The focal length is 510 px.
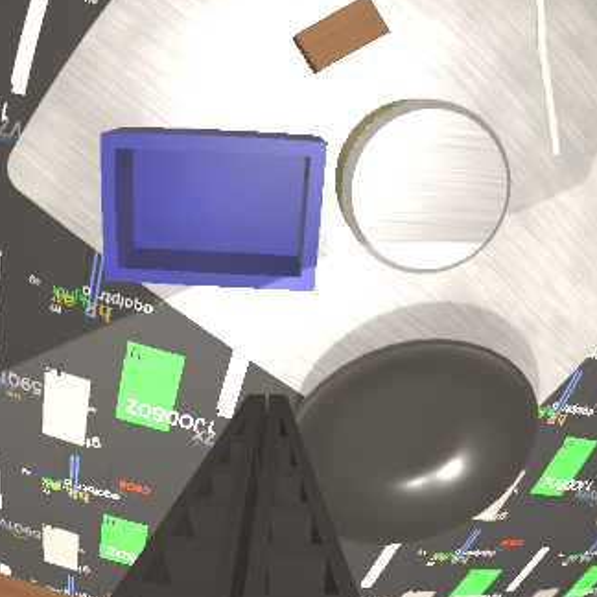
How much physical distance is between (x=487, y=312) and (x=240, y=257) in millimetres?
150

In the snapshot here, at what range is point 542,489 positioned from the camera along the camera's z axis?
363 millimetres

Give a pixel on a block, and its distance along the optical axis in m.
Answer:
(339, 34), 0.203 m

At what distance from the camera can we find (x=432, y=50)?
9.08 inches

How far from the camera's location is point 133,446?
32.1 centimetres

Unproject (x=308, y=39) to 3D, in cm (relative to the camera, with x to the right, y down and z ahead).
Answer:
(0.4, -11.4, 20.3)

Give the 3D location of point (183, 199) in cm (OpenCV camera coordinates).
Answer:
(-5.9, -5.0, 25.3)

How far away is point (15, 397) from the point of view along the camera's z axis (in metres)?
0.302

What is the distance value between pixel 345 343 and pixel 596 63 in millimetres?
223

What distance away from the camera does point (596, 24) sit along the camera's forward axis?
224mm

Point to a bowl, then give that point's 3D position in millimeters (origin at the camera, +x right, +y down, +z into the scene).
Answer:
(417,437), at (78, 93, 322)

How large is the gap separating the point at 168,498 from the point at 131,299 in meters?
0.158

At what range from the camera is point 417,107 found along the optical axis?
0.210 metres

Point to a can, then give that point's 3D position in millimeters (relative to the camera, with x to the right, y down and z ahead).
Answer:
(422, 185), at (57, -52, 224)

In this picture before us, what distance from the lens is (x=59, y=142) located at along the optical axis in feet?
0.784

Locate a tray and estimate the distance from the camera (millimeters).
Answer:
[212, 207], 255 millimeters

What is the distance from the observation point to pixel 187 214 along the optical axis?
256mm
